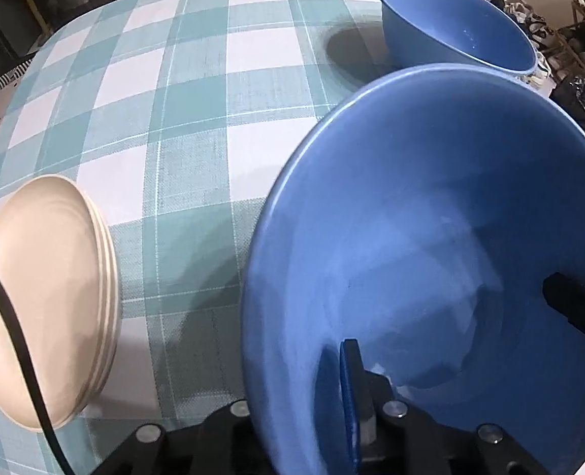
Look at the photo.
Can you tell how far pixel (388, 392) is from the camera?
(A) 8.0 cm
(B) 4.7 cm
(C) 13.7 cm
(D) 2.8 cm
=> (A) 8.0 cm
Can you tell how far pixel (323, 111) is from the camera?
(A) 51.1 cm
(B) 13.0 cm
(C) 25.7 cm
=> (C) 25.7 cm
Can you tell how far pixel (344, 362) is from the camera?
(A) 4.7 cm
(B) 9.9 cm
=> (B) 9.9 cm
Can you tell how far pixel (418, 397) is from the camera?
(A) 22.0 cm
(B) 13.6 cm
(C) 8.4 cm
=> (B) 13.6 cm
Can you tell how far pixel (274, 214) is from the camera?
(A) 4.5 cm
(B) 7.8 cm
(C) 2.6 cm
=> (B) 7.8 cm
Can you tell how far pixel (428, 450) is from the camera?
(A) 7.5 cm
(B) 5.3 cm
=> (B) 5.3 cm
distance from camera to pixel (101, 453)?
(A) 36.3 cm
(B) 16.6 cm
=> (B) 16.6 cm
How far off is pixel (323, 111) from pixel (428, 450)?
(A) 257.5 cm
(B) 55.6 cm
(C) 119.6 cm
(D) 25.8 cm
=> (D) 25.8 cm
